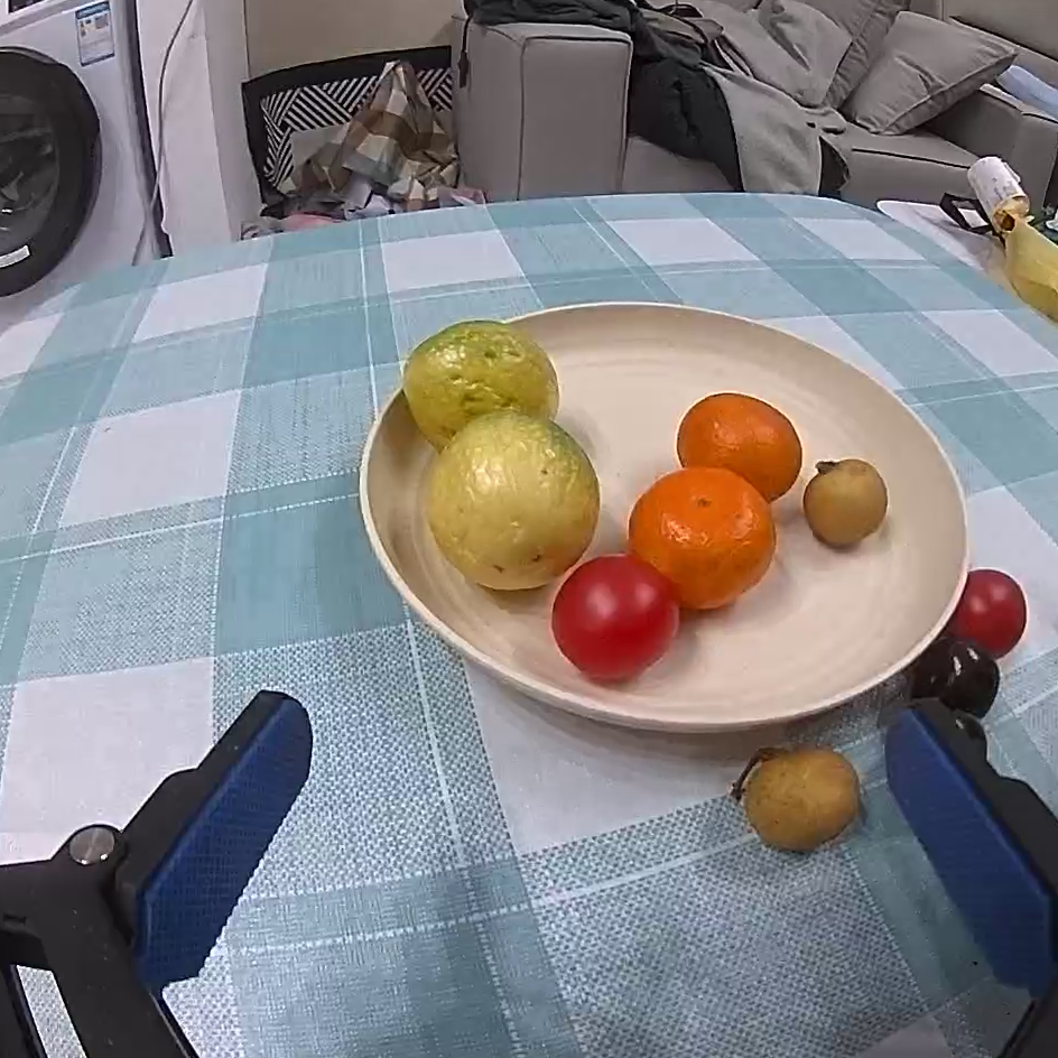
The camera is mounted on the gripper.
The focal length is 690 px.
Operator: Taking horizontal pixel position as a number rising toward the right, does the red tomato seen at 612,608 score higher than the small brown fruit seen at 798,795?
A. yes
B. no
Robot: B
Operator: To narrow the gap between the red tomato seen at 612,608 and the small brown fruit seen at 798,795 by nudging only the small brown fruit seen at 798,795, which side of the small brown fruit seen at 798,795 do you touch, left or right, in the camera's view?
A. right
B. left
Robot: A
